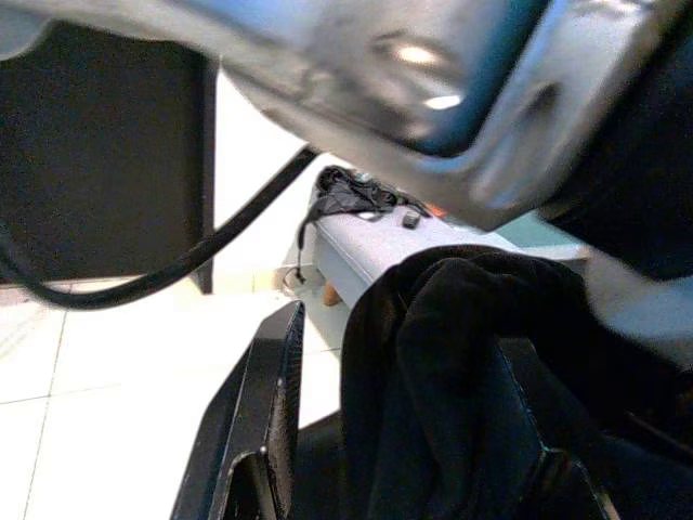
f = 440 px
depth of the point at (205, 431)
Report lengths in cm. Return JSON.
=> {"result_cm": 6.9}
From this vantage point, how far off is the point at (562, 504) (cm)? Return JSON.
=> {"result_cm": 6.9}
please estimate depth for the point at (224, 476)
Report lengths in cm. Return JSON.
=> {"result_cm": 6.3}
